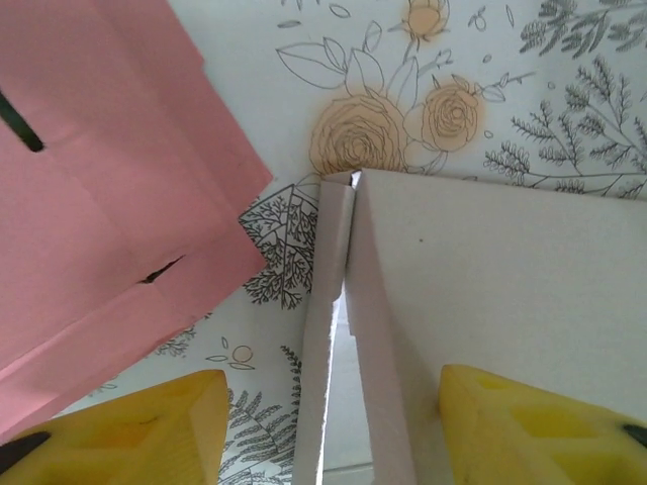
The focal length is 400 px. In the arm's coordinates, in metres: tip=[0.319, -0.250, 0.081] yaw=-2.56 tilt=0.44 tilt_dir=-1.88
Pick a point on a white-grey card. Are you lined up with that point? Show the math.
White-grey card: pixel (506, 283)
Where the gripper would land: (277, 304)
Error right in the image ≈ 0.065 m
Error up in the image ≈ 0.013 m
Image right, in the arm's axes = (cos(yaw), sin(yaw)) = (cos(-2.56), sin(-2.56)) = (-0.836, -0.549)
Image up, in the arm's axes = (-sin(yaw), cos(yaw)) = (0.549, -0.836)
Move = error right × image right + error up × image up = 0.065 × (-0.836, -0.549) + 0.013 × (0.549, -0.836) = (-0.047, -0.047) m
New position = tip + move = (0.319, -0.250) + (-0.047, -0.047) = (0.272, -0.297) m
Length of the move = √((-0.047)² + (-0.047)²) = 0.066 m
Lined up (within 0.02 m)? 0.066 ≥ 0.02, so no
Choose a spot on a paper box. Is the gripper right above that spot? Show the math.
Paper box: pixel (111, 212)
Where the gripper would land: (277, 304)
Error right in the image ≈ -0.050 m
Error up in the image ≈ 0.040 m
Image right, in the arm's axes = (cos(yaw), sin(yaw)) = (cos(-2.56), sin(-2.56)) = (-0.836, -0.549)
Image up, in the arm's axes = (-sin(yaw), cos(yaw)) = (0.549, -0.836)
Move = error right × image right + error up × image up = -0.050 × (-0.836, -0.549) + 0.040 × (0.549, -0.836) = (0.064, -0.006) m
New position = tip + move = (0.319, -0.250) + (0.064, -0.006) = (0.383, -0.256) m
Length of the move = √(0.064² + (-0.006)²) = 0.064 m
Lined up (within 0.02 m)? 0.064 ≥ 0.02, so no
